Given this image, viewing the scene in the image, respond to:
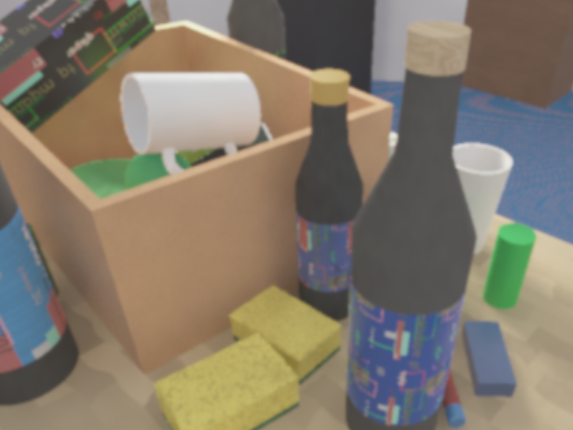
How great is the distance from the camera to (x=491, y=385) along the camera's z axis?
42.2 centimetres

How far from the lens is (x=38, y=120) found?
64.4 cm

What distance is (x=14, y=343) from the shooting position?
1.404 ft

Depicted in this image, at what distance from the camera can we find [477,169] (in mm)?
596

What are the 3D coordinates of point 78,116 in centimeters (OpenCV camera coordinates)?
(-27.0, -12.6, 75.6)

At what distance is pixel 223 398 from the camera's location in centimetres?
40.0

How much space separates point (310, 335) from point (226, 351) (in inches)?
2.89

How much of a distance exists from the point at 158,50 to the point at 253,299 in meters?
0.44

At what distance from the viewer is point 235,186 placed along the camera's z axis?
45.3cm

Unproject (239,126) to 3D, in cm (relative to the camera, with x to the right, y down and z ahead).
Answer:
(-4.3, -8.2, 53.3)

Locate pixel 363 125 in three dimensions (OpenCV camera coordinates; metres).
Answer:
(0.075, -0.084, 0.518)

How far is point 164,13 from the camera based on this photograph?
273.2 cm

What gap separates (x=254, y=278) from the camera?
0.51 m

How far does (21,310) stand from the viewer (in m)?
0.42
